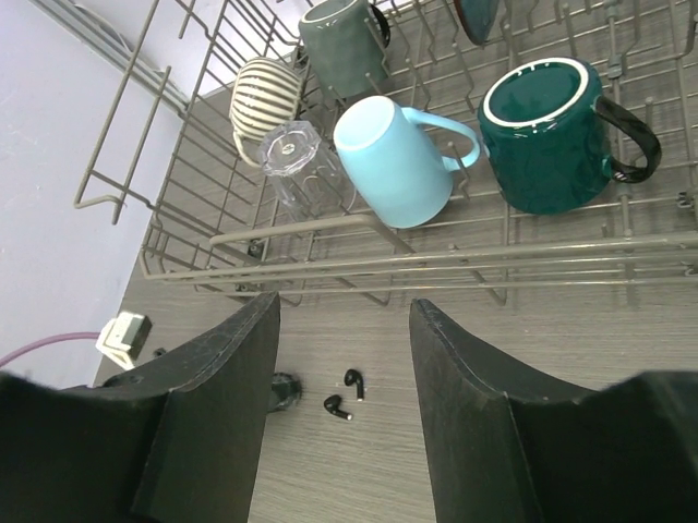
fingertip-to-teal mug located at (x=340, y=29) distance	40 cm
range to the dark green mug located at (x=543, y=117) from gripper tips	21 cm
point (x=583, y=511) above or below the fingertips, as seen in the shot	below
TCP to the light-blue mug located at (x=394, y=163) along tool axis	20 cm
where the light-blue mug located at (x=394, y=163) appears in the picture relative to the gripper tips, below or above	above
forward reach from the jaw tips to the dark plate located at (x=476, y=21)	33 cm
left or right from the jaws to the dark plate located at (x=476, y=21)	right
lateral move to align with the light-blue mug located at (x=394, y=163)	right by 4 cm
